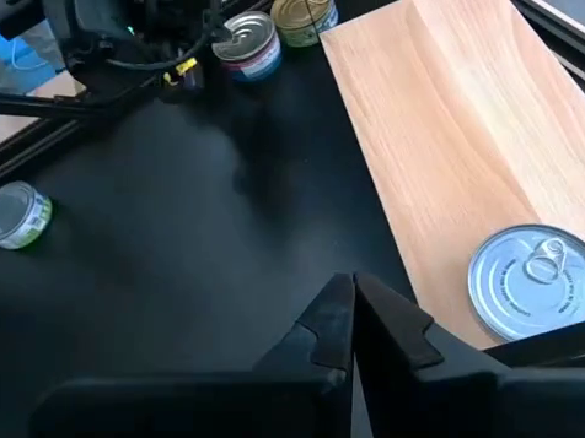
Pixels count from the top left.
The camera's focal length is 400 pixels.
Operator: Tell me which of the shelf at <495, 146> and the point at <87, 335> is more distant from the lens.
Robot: The point at <87, 335>.
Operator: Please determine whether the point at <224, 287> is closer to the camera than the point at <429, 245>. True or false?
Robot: False.
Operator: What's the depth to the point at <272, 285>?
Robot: 40 cm.
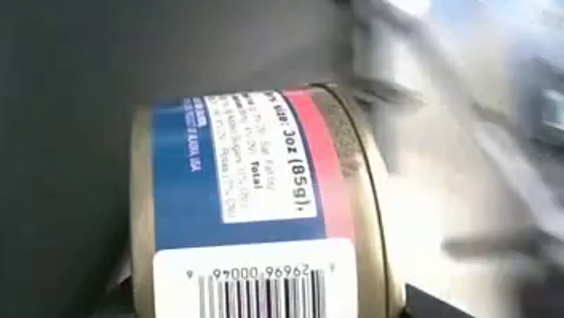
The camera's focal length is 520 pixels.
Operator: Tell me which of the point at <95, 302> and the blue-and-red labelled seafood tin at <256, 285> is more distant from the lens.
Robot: The point at <95, 302>.
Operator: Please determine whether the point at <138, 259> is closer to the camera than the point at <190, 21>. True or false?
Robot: True.
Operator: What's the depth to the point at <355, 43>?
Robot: 55 cm.
